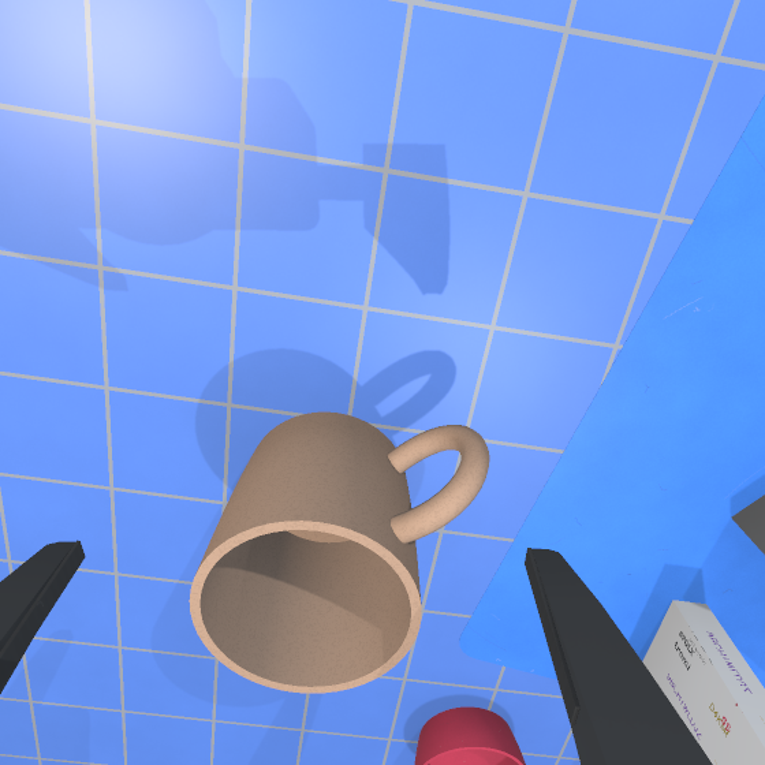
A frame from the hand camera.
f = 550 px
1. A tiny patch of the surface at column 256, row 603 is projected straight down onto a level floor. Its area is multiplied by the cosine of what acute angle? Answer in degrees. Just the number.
89
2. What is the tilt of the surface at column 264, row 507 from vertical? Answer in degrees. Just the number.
0
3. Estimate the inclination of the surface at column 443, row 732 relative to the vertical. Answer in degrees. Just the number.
10
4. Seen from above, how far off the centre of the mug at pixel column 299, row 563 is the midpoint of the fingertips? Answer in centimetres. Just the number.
5.3
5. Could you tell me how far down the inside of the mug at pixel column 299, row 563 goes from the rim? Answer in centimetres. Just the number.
7.4
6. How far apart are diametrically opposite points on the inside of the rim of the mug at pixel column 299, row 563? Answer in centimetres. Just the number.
7.0
